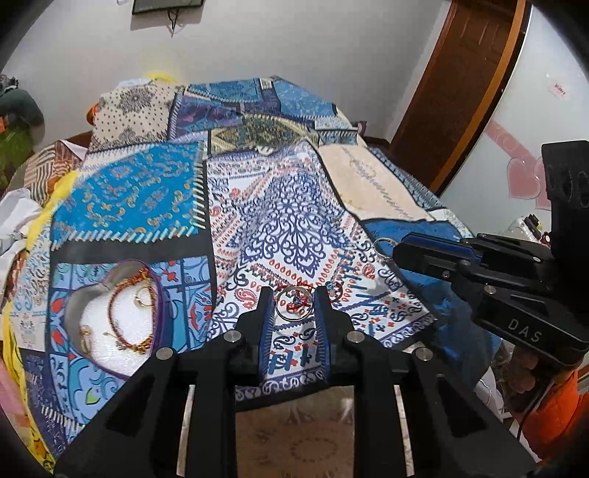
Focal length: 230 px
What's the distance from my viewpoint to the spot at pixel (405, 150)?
Close to 188.1 centimeters.
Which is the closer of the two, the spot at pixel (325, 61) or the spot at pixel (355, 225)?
The spot at pixel (355, 225), I think.
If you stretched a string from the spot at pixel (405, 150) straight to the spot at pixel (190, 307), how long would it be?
Estimated: 224.9 centimeters.
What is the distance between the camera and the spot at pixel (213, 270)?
20.4 centimeters from the camera.
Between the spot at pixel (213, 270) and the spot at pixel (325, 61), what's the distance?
About 165.3 centimeters, straight-line.
